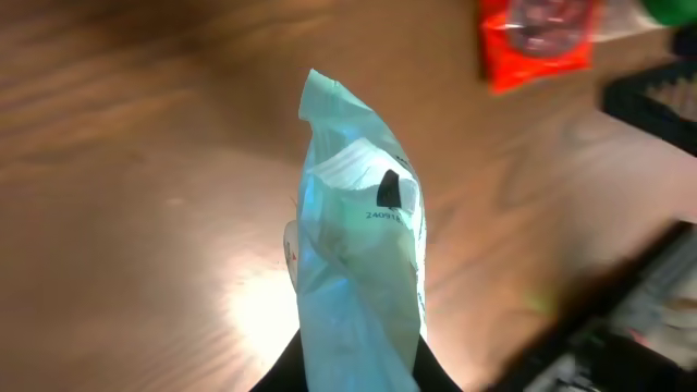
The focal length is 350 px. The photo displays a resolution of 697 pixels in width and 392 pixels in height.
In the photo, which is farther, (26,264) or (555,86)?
(555,86)

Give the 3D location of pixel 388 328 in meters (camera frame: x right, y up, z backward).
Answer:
(0.007, -0.025, -0.066)

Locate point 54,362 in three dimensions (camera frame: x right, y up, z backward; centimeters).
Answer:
(-19.4, -10.8, -22.9)

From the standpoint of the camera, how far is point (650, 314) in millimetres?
416

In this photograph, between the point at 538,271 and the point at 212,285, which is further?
the point at 538,271

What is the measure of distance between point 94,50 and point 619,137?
1.535 ft

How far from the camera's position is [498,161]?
32.3cm

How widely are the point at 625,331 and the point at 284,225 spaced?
40.4 cm

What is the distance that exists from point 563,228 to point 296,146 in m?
0.292

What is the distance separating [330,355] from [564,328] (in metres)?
0.427

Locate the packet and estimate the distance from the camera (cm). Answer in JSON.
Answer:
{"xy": [361, 250], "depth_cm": 7.5}

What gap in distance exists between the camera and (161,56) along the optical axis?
0.220m

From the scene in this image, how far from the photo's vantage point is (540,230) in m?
0.356

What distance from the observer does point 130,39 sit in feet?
0.698

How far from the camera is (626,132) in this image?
0.375 m

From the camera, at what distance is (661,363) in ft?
1.057

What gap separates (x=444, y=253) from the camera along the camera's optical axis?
0.320m

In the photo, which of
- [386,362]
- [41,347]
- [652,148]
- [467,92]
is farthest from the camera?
[652,148]
